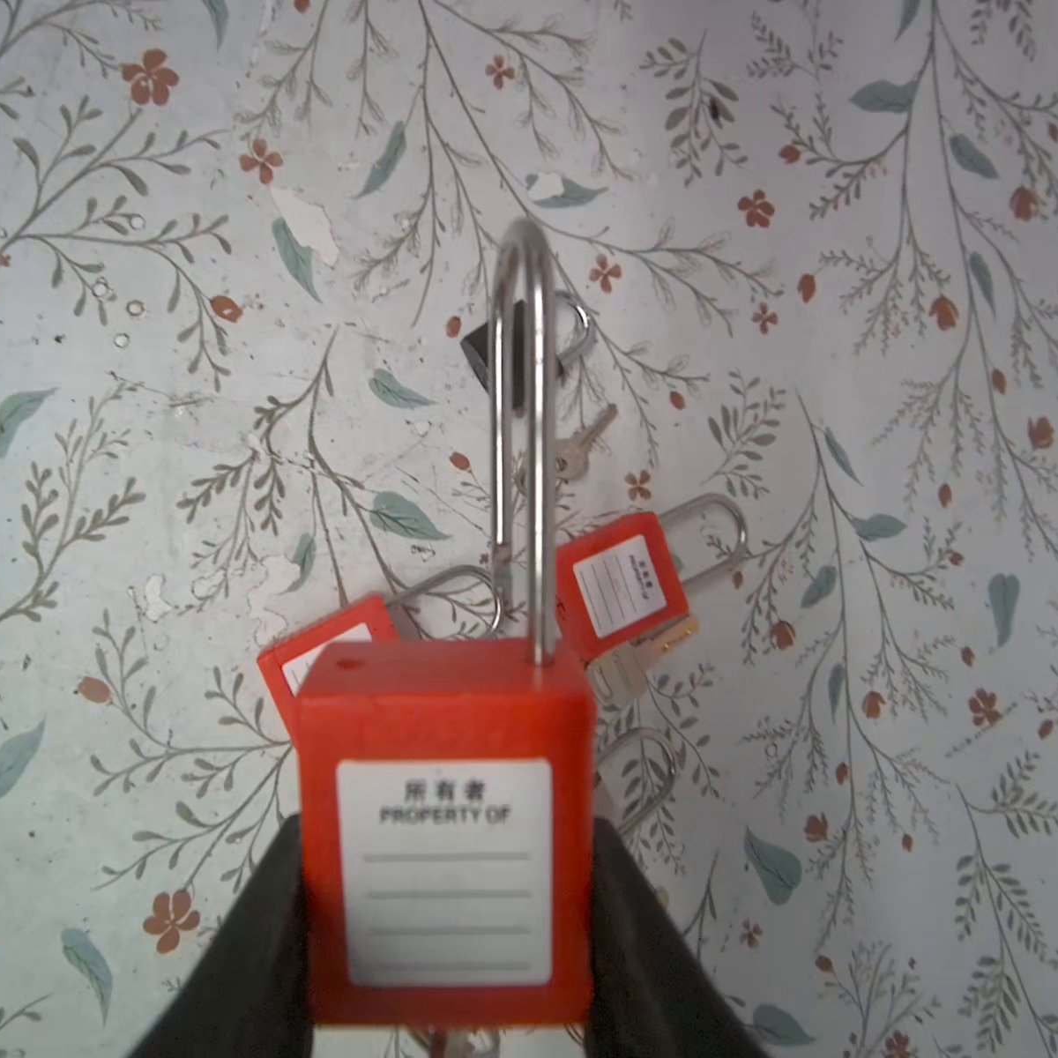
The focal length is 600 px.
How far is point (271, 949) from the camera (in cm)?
6.8
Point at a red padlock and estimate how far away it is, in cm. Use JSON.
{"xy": [624, 589], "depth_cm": 21.9}
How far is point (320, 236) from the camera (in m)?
0.224
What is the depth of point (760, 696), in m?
0.250
